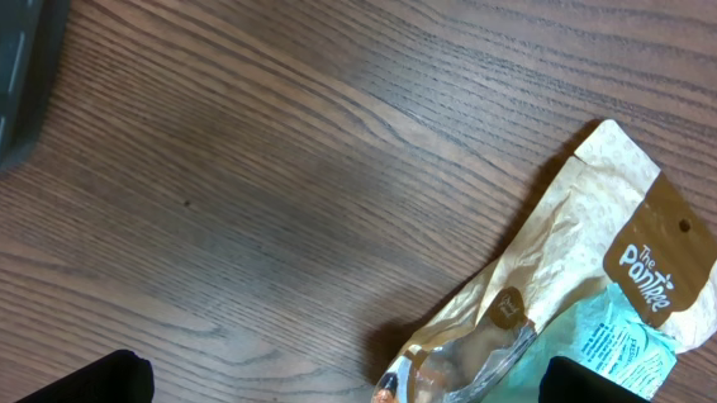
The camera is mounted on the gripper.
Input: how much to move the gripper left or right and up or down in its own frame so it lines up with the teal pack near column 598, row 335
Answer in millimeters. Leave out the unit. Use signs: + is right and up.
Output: 126, -62
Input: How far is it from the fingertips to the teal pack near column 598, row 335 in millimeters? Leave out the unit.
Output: 164
